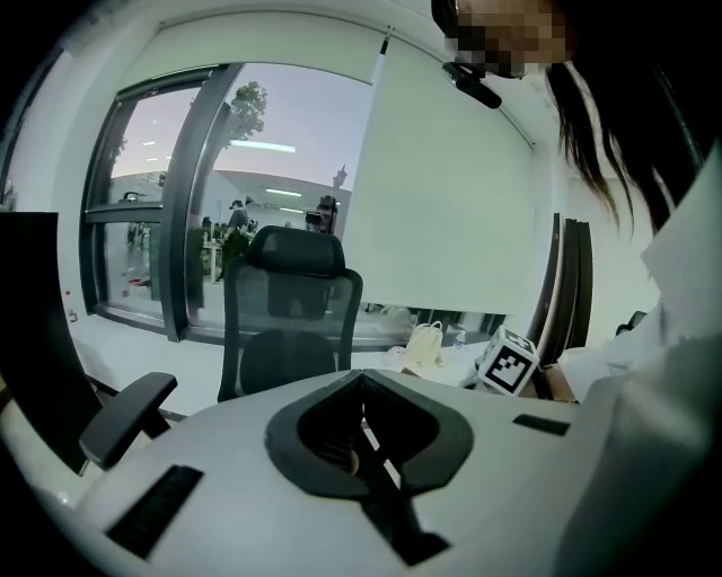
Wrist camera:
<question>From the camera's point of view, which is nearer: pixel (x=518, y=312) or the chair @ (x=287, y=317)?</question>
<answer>the chair @ (x=287, y=317)</answer>
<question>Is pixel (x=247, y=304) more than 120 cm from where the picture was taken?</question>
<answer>no</answer>
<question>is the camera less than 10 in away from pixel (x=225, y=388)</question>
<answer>no</answer>
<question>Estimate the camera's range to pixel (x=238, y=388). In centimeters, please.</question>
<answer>43.7 cm</answer>
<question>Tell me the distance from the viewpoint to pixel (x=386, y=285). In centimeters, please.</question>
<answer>85.1 cm</answer>
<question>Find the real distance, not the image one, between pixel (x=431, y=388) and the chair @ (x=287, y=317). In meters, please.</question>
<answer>0.577 m</answer>
